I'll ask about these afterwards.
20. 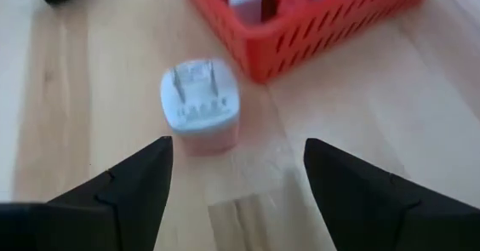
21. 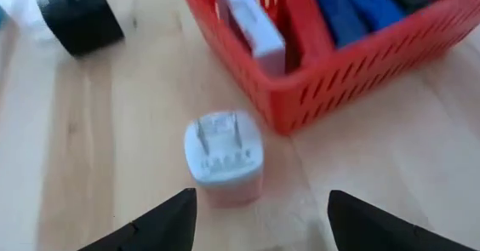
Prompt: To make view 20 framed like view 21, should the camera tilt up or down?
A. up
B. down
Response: A

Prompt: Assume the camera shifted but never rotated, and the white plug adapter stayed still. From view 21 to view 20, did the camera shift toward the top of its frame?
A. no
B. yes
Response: A

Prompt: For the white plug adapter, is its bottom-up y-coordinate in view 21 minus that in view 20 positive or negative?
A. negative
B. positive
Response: A

